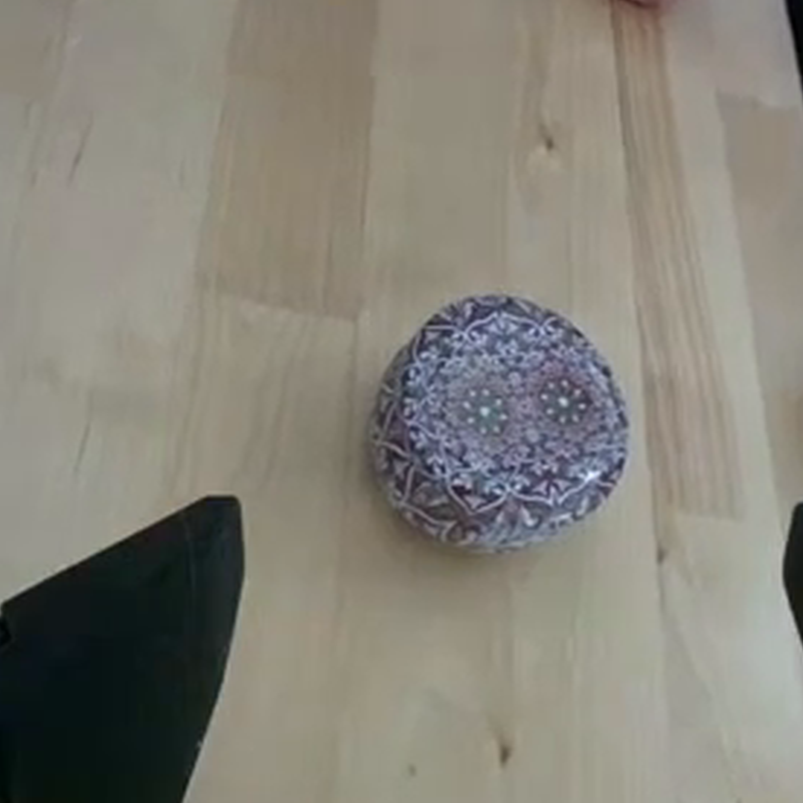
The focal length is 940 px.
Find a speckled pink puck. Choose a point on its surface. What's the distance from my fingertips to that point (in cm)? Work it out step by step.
Where the fingertips would meet: at (512, 540), depth ≈ 11.0 cm
Speckled pink puck: at (498, 420), depth ≈ 23.3 cm
Ahead = object depth - fingertip depth = 23.3 - 11.0 = 12.3 cm
Right of the fingertips ≈ 0.8 cm
Down from the fingertips ≈ -0.8 cm
Distance = √(ahead² + right² + down²) = √(12.3² + 0.8² + (-0.8)²) = 12.4 cm
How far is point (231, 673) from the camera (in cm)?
22.3
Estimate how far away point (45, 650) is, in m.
0.068
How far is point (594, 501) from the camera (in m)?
0.237
